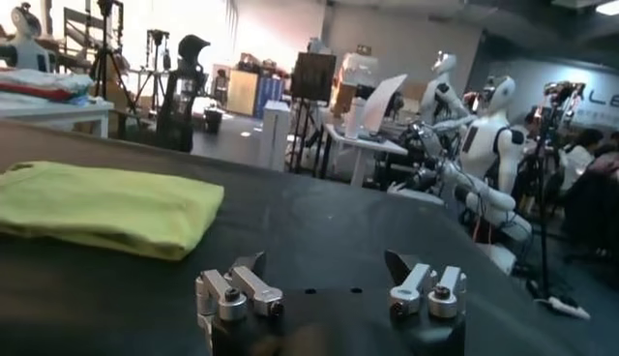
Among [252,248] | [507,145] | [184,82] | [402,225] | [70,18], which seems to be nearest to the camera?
[252,248]

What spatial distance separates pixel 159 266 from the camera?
0.344 m

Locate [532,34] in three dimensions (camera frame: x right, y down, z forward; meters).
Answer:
(4.418, -2.972, 6.287)

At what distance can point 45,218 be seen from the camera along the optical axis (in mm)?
350

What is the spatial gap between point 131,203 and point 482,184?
169.9 centimetres

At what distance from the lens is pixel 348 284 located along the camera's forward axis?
38.1cm

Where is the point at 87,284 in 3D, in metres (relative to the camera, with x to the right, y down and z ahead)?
(-0.211, 0.095, 0.297)

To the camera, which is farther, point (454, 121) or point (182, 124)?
point (454, 121)

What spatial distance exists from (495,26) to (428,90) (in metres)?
4.974

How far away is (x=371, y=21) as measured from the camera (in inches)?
261.02

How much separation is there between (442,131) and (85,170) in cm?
268.9

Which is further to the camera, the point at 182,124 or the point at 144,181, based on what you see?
the point at 182,124

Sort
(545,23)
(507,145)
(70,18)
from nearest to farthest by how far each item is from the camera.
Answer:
(507,145), (70,18), (545,23)

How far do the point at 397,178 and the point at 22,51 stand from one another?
3.836 meters

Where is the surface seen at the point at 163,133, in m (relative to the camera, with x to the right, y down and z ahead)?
(-0.941, -0.323, 2.031)

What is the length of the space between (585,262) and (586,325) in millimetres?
1242

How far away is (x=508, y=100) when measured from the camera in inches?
72.07

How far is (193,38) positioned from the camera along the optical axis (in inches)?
77.19

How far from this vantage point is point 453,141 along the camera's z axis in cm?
300.0

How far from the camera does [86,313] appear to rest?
0.871ft

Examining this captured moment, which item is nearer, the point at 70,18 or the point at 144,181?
the point at 144,181

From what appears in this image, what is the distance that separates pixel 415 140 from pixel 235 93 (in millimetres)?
5395

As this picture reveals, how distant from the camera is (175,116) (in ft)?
6.799
